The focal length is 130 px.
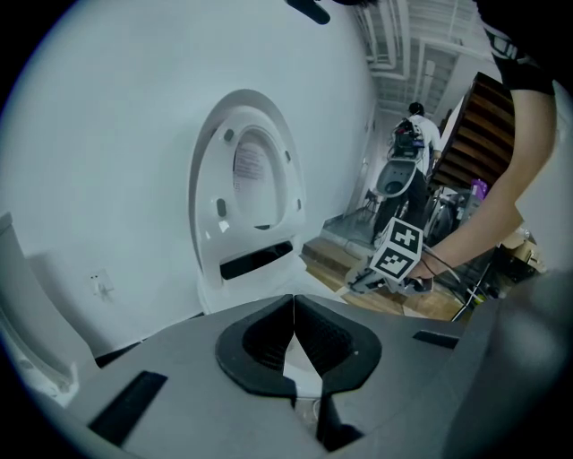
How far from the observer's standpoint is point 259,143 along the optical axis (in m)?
0.405

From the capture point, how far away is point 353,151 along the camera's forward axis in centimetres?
141.1

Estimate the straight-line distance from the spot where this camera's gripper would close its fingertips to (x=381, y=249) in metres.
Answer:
0.169

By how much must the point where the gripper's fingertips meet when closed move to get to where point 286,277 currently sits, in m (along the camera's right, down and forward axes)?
(-0.020, 0.127, 0.374)

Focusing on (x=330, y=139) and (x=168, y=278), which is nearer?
(x=168, y=278)

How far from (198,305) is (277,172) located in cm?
69.5

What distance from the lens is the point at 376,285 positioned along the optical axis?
256 mm

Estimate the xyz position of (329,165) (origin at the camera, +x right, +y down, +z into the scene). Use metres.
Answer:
(0.350, -0.546, 1.079)

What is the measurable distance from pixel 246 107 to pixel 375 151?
335.8 centimetres

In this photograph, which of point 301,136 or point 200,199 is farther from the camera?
point 301,136

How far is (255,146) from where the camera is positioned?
1.315ft

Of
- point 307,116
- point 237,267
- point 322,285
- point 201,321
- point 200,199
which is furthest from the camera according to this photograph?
point 307,116

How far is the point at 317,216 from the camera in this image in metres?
1.282

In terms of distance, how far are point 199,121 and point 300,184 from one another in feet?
1.321

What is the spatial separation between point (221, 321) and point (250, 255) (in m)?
0.338

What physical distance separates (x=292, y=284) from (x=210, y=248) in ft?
1.217

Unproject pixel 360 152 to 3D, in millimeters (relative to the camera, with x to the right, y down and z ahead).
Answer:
(1022, -1093, 1671)

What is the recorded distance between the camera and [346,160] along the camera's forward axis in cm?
134.9

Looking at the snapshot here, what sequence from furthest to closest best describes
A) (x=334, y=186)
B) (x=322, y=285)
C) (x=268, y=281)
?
1. (x=334, y=186)
2. (x=322, y=285)
3. (x=268, y=281)

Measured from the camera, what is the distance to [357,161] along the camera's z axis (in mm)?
1702

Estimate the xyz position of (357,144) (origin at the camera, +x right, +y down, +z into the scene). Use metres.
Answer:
(0.878, -1.081, 1.471)

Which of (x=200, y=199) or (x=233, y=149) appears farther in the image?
(x=233, y=149)

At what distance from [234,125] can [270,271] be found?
437 millimetres

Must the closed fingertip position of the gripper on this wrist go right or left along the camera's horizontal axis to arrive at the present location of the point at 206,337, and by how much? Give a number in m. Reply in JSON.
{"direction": "left", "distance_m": 0.049}

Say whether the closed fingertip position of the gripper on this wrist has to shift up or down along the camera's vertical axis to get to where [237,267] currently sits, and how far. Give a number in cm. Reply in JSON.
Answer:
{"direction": "down", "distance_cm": 5.4}

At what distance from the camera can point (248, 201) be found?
0.424 metres

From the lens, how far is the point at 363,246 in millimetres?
1307
